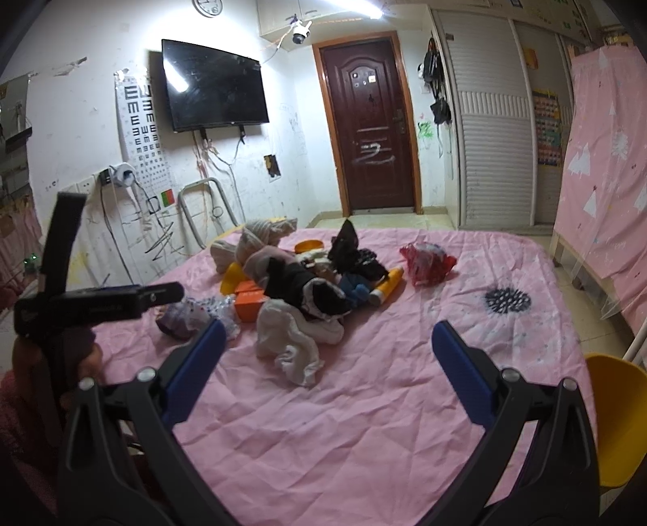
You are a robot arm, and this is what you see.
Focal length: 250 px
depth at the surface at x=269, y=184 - 186.2 cm.
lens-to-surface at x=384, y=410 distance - 13.5 cm.
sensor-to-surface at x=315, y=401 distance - 14.9 cm.
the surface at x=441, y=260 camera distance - 24.9 cm.
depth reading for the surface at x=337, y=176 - 262.0 cm.
